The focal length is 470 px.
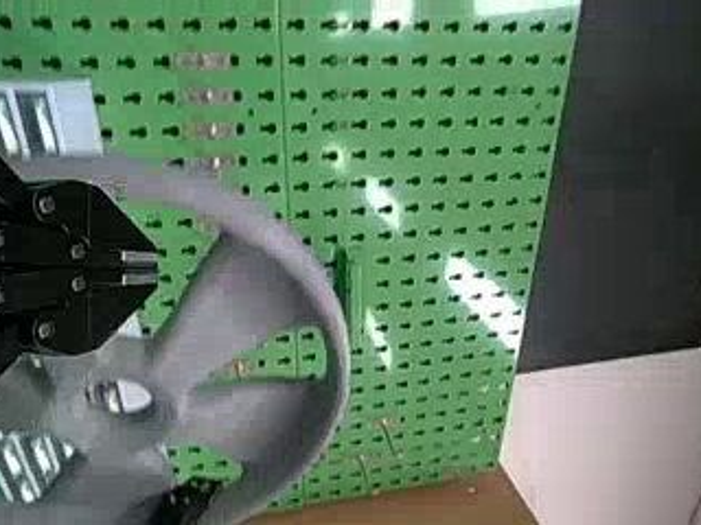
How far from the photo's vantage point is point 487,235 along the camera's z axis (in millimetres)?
917

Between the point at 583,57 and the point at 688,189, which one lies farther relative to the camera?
the point at 688,189

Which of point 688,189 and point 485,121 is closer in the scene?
point 485,121

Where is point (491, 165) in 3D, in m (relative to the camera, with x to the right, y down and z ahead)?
(0.256, -0.177, 0.861)

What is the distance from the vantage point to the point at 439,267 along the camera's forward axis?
92.5cm

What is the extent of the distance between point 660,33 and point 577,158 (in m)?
0.261

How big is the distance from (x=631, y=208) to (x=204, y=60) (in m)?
0.928

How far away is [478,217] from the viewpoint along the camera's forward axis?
899 mm

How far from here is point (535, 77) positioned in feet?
2.665

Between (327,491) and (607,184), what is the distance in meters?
0.936

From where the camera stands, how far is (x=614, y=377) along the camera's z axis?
4.213ft

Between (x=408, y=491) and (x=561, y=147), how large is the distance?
0.871 m

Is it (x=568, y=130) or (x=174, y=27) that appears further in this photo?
(x=568, y=130)

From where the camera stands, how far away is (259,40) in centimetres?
70.3

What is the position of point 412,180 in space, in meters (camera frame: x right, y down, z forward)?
(0.113, -0.149, 0.861)

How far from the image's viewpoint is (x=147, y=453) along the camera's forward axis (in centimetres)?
31.9

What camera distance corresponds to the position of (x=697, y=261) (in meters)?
1.152
